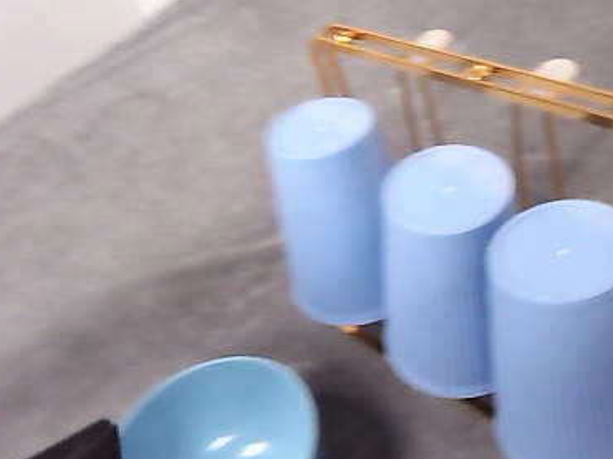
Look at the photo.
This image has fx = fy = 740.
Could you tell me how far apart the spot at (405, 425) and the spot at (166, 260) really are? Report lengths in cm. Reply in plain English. The distance from the spot at (405, 425) to the spot at (166, 260) is 26.0 cm.
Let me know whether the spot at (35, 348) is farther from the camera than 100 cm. no
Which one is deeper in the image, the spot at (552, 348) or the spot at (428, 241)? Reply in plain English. In terms of distance to the camera, between the spot at (428, 241) and the spot at (552, 348) the larger belongs to the spot at (428, 241).
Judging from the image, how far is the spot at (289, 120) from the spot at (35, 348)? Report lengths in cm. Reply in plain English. The spot at (289, 120) and the spot at (35, 348) sit about 29.8 cm from each other.
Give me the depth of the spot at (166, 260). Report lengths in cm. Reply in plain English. The depth of the spot at (166, 260) is 59.3 cm.
